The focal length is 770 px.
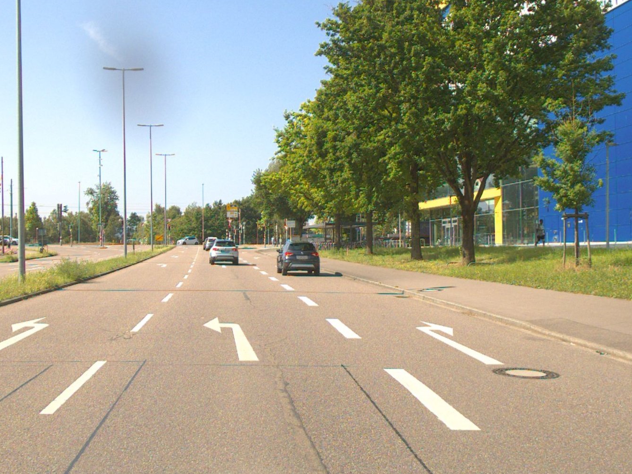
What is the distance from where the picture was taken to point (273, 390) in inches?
299

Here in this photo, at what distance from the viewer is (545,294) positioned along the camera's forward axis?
62.8 ft

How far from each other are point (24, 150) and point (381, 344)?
49.7 feet

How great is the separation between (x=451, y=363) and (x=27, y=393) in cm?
507

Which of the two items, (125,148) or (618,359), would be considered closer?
(618,359)

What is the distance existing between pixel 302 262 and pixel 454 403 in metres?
26.7

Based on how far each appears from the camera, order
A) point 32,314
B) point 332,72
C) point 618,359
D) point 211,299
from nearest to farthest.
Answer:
point 618,359 → point 32,314 → point 211,299 → point 332,72

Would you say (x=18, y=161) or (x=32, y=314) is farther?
(x=18, y=161)

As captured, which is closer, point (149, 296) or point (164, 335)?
point (164, 335)

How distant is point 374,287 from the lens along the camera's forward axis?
2550 cm

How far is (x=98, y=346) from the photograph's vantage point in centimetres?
1055

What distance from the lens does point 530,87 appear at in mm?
32568

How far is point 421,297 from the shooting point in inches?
828

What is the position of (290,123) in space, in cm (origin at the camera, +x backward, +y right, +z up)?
(-6765, -228, 953)

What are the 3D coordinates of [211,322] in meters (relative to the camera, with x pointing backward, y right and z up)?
(-13.76, -1.88, -1.47)

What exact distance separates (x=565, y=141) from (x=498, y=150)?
886 cm

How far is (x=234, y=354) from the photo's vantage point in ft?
32.9

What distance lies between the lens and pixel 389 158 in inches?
1664

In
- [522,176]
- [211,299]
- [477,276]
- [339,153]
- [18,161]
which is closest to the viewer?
[211,299]

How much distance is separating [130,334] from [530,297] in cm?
1038

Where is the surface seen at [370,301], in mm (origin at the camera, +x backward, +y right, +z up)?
(-19345, 1350, -1553)

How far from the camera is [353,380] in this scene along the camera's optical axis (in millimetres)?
8362

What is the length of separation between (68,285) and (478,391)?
60.4 ft
